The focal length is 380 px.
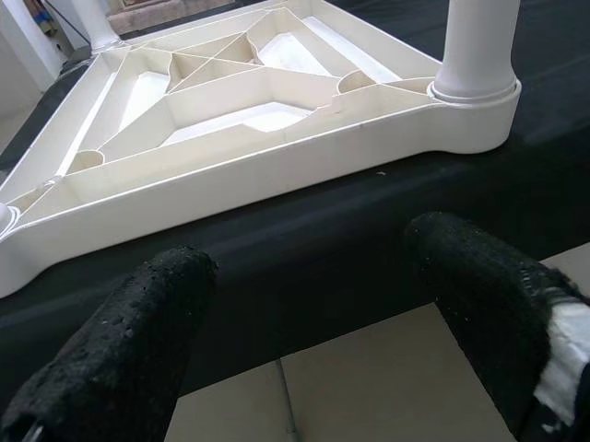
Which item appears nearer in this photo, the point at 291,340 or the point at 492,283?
the point at 492,283

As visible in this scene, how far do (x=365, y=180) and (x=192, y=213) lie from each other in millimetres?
105

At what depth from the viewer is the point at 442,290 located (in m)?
0.086

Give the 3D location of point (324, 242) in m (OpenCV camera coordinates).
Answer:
(0.015, 0.013, 0.218)

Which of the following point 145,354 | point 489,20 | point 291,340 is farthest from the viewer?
point 291,340

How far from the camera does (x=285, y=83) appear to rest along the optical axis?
30.0cm

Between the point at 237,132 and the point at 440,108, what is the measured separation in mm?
122

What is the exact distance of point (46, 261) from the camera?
0.220m

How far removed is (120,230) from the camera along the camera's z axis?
217mm

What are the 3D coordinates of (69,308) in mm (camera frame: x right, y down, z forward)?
(-129, 49, 211)

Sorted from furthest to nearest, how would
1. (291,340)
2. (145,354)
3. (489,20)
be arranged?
1. (291,340)
2. (489,20)
3. (145,354)

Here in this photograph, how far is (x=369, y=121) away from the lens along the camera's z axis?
8.26 inches

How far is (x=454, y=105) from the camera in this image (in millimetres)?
214

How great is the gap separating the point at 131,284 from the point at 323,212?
151mm

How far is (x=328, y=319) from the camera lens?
0.811 ft

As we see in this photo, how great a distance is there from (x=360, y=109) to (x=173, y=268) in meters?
0.199

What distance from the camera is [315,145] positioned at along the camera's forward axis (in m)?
0.211

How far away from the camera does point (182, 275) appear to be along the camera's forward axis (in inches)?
3.21

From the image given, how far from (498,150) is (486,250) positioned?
0.183 meters

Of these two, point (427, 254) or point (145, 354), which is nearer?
point (145, 354)

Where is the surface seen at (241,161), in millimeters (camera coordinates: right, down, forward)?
(-31, -33, 206)

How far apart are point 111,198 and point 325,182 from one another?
0.399ft
